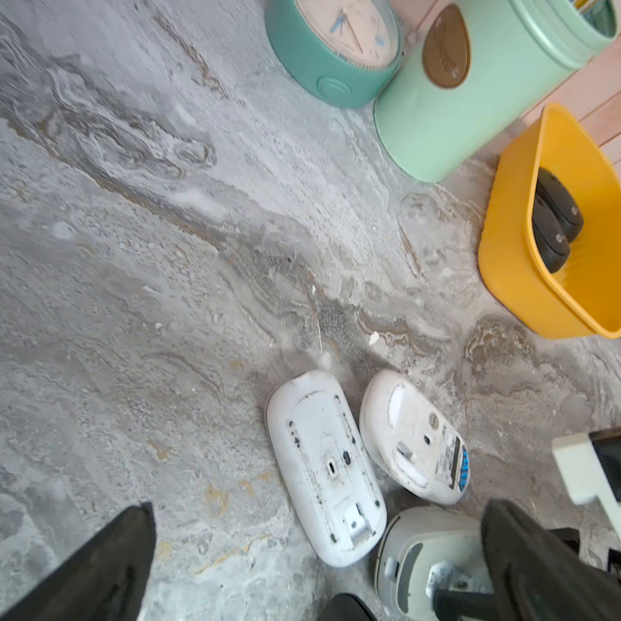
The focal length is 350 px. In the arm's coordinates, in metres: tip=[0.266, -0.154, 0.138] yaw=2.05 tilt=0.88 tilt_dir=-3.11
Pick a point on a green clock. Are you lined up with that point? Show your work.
Green clock: pixel (335, 42)
Spot straight below the gripper: (216, 470)
Gap right in the picture ≈ 0.059 m
Gap up in the picture ≈ 0.301 m
Picture right, in the arm's axes = (cos(yaw), sin(yaw)) = (cos(2.05), sin(2.05)) = (-0.461, 0.887)
Picture up, in the arm's axes = (-sin(yaw), cos(yaw)) = (-0.887, -0.461)
Move = gap right × picture right + gap up × picture up = 0.059 × (-0.461, 0.887) + 0.301 × (-0.887, -0.461) = (-0.294, -0.086) m
Target = tip + move = (0.266, -0.154) + (-0.294, -0.086) = (-0.028, -0.240) m
Length of the move = √((-0.294)² + (-0.086)²) = 0.306 m
Lined up (within 0.02 m)? 0.306 ≥ 0.02, so no
